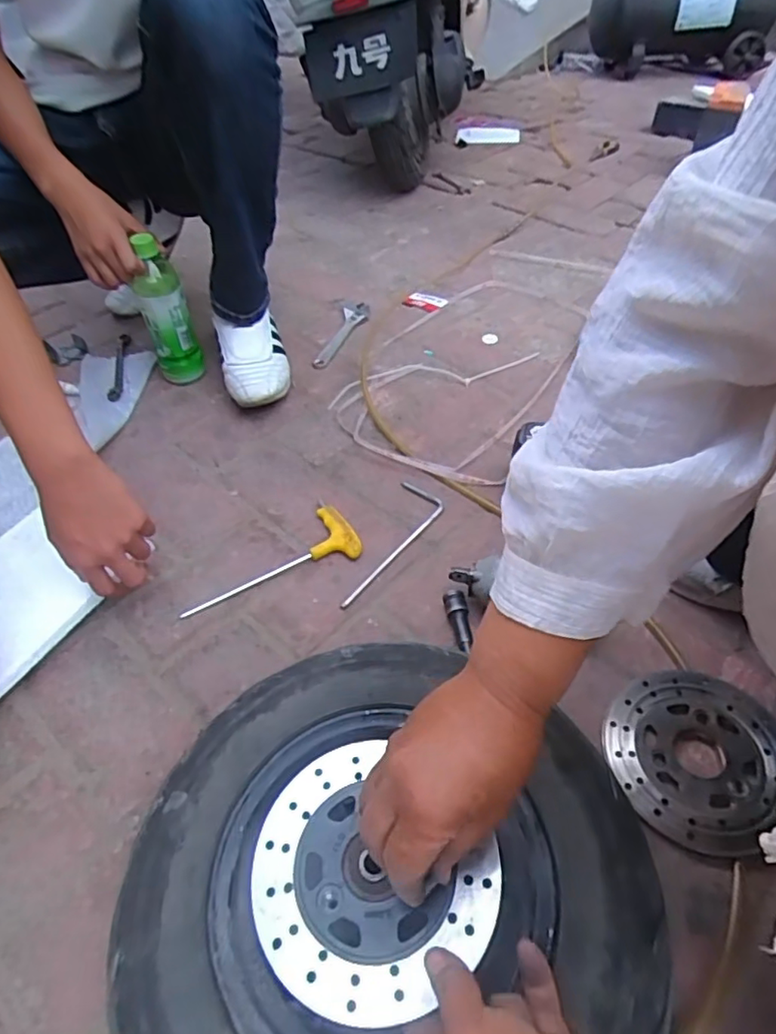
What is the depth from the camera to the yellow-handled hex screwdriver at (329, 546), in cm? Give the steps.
Edges: (179, 616), (362, 552)
Real size across the view ≈ 21.8 cm
Apparent size = √((362 - 179)² + (616 - 552)²) = 194 px
Focal length ≈ 590 px
Distance = focal length × real size / apparent size = 590 × 21.8 / 194 = 66.3 cm
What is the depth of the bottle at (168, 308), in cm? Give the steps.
Edges: (138, 232), (189, 384)
Real size across the view ≈ 23.6 cm
Apparent size = √((189 - 138)² + (384 - 232)²) = 160 px
Distance = focal length × real size / apparent size = 590 × 23.6 / 160 = 87.0 cm
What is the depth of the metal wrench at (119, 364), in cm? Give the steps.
Edges: (127, 334), (113, 402)
Real size across the view ≈ 11.0 cm
Apparent size = √((127 - 113)² + (402 - 334)²) = 69 px
Distance = focal length × real size / apparent size = 590 × 11.0 / 69 = 94.1 cm
